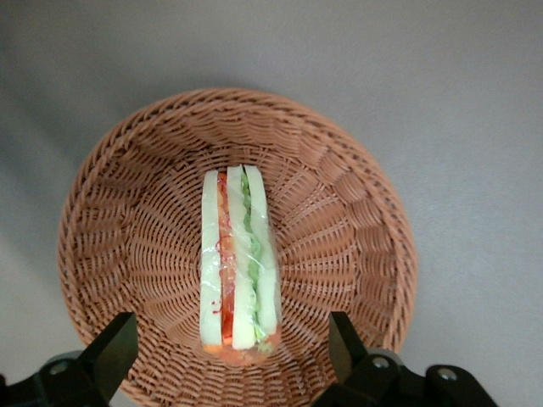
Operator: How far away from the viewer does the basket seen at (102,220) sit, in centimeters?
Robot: 28.9 cm.
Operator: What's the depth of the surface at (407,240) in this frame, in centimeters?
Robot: 23.7 cm.
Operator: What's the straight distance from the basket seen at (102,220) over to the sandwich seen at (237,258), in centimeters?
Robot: 15.0 cm.
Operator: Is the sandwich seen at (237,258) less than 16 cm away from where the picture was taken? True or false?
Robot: False.
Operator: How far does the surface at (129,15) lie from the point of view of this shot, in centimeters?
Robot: 28.6 cm.
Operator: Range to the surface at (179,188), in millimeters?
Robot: 298 mm.
